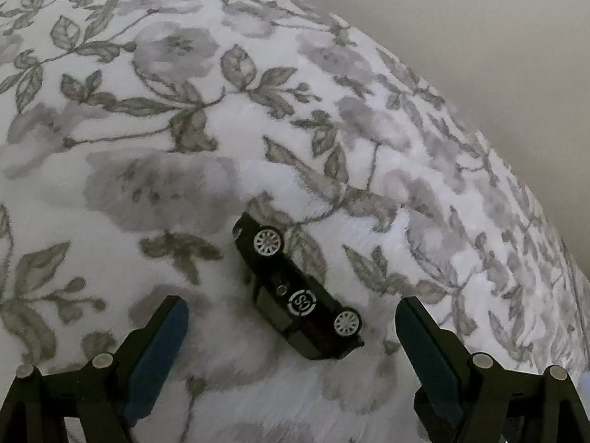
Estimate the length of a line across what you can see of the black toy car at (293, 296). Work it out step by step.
Actual size ~ 6.6 cm
Opposite edges: (232, 233), (348, 353)
Size in pixels = sqrt((348 - 232)**2 + (353 - 233)**2) = 167 px
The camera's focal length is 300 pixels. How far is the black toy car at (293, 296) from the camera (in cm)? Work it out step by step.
Distance = focal length * actual size / size in pixels = 300 * 6.6 / 167 = 11.9 cm
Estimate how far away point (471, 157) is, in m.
0.263
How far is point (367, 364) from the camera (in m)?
0.138
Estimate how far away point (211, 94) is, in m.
0.167
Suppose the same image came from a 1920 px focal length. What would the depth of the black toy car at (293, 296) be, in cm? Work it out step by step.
Distance = focal length * actual size / size in pixels = 1920 * 6.6 / 167 = 75.9 cm
